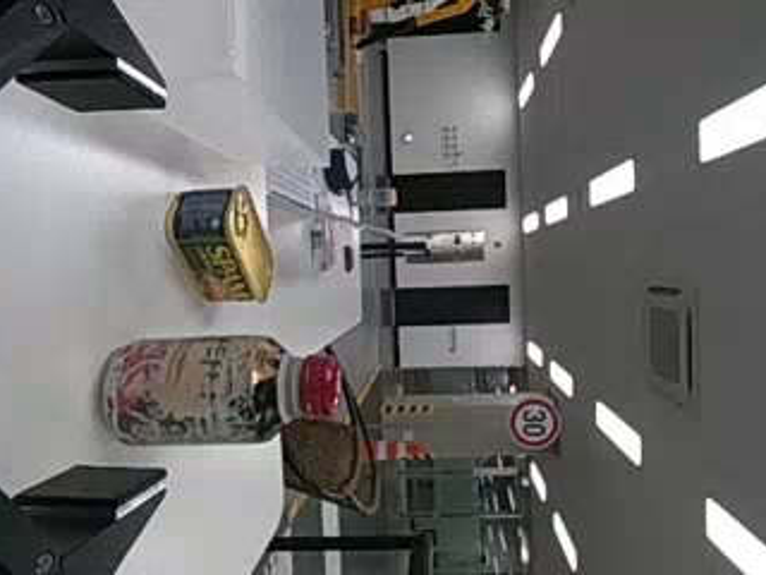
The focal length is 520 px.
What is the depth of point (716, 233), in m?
3.170
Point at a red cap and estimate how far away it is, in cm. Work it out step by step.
Position in the image: (321, 367)
Edge pixels: (321, 355), (321, 418)
Span in the image = 418 - 355 = 63 px
Actual span ~ 3.6 cm
Distance = focal length * actual span / span in the image = 520 * 3.6 / 63 = 29.7 cm
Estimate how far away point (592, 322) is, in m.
5.643
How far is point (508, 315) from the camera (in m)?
9.772
